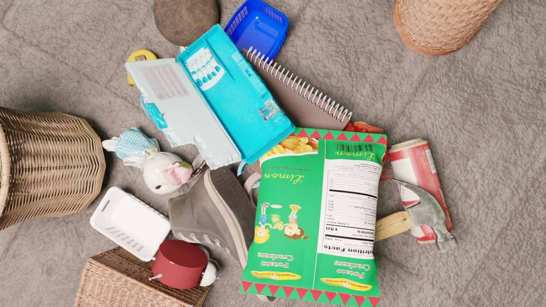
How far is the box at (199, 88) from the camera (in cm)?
59.8
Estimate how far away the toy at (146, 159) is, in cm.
68.1
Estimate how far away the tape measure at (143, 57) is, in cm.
71.9
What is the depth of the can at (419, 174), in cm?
65.8
